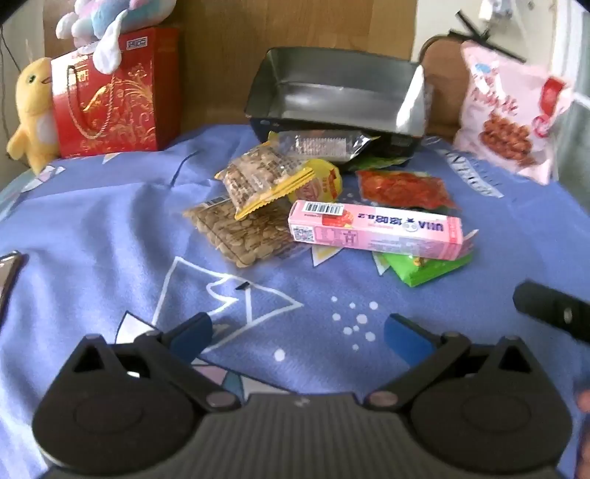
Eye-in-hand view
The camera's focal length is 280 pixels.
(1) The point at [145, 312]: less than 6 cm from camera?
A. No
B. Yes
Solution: A.
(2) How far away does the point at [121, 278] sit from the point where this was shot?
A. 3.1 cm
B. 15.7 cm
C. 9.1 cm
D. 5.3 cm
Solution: B.
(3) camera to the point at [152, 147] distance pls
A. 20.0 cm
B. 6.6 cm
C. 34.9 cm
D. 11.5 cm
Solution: C.
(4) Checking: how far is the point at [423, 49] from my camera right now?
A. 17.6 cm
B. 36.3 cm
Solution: B.
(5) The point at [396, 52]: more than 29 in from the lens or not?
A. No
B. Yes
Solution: A.
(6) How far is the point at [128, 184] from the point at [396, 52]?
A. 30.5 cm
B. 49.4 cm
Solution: B.
